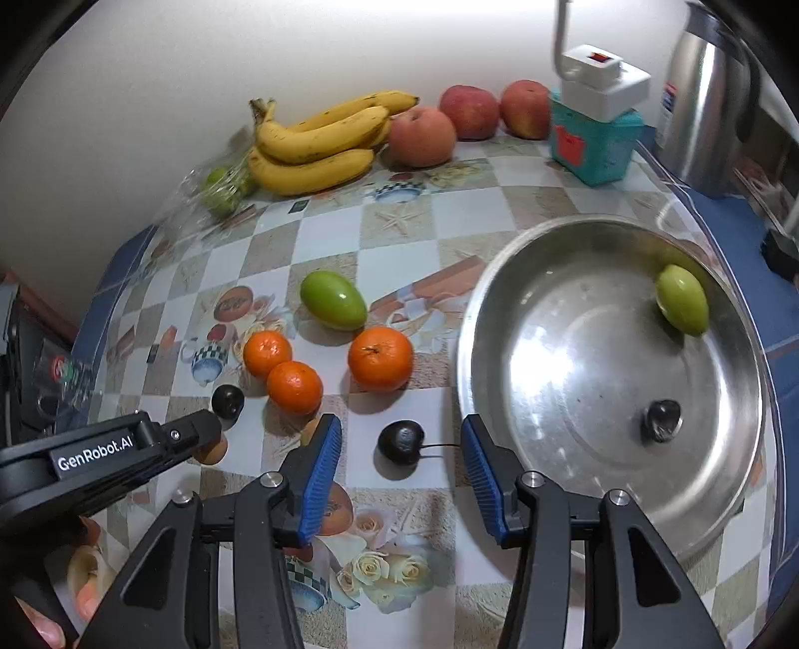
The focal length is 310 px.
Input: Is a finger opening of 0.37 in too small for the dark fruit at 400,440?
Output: yes
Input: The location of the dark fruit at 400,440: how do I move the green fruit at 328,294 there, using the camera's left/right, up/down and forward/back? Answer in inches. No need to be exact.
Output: right: 2, then down: 3, then back: 2
